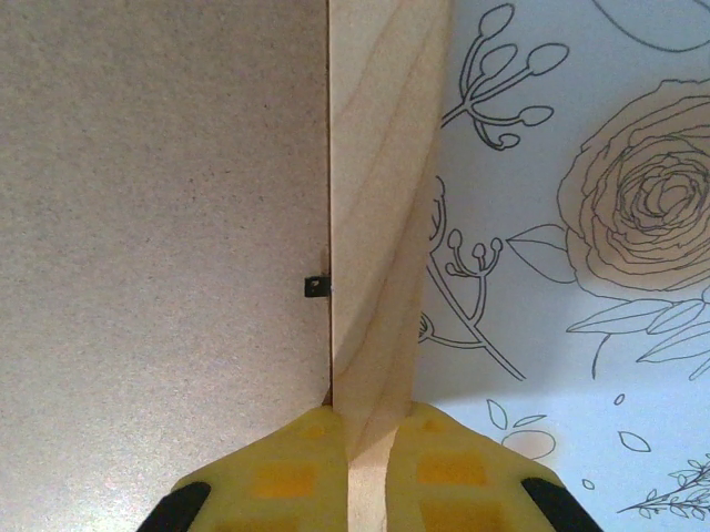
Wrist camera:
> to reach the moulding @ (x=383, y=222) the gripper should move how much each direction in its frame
0.1 in to the right; 1.8 in up; 0.2 in forward
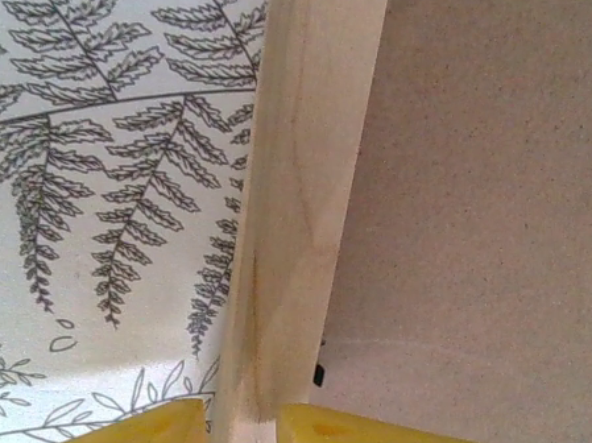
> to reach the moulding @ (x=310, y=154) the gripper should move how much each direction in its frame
0.3 in to the right; 1.7 in up; 0.8 in forward
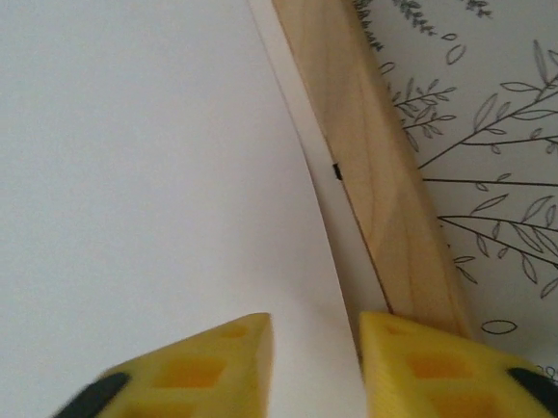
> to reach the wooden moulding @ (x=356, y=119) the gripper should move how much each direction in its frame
0.4 in to the right; 1.9 in up; 0.8 in forward
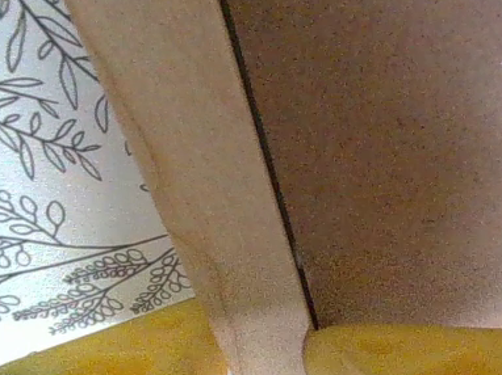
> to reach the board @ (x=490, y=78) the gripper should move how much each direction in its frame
0.9 in to the right; 1.8 in up; 0.0 in forward
